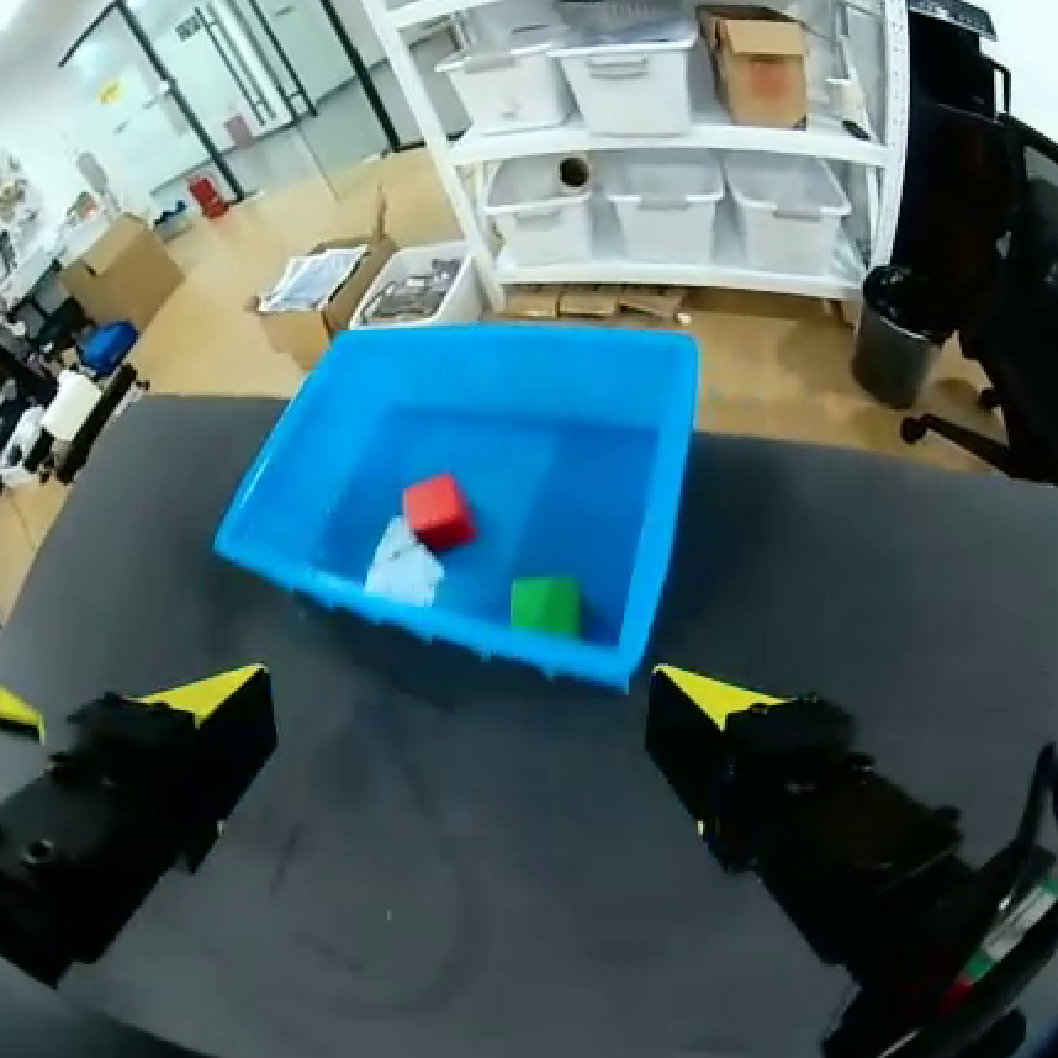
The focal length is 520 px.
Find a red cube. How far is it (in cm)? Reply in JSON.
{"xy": [442, 511], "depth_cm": 27.2}
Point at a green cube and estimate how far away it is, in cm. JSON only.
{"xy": [541, 605], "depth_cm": 24.5}
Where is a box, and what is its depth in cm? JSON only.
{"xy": [462, 363], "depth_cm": 31.1}
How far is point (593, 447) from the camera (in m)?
0.30
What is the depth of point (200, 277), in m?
2.60
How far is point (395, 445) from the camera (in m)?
0.35
